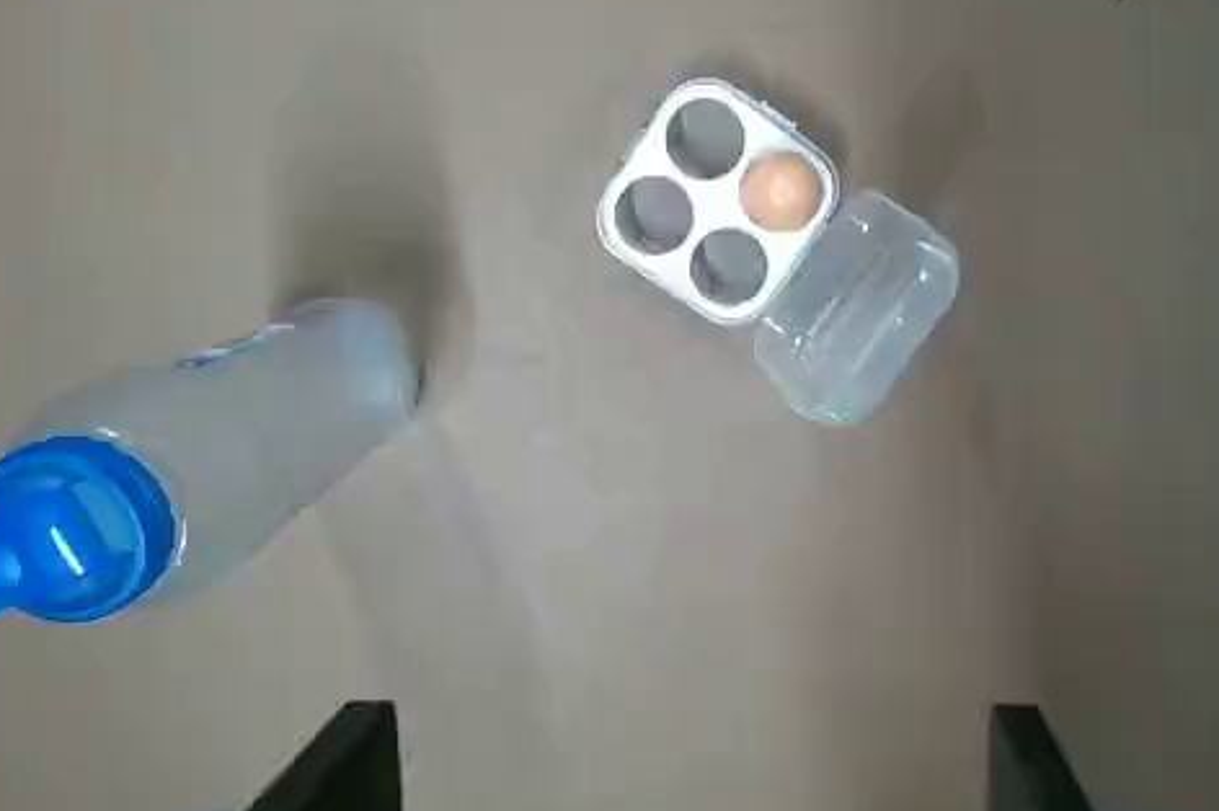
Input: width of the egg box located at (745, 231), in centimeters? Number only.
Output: 9.8
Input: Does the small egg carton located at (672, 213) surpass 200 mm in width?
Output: no
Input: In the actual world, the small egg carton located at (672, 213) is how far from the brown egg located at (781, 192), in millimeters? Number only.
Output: 70
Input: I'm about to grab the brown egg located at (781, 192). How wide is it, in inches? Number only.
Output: 1.6
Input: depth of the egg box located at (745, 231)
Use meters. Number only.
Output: 0.510
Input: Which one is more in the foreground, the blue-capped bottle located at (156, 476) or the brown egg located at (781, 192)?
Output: blue-capped bottle
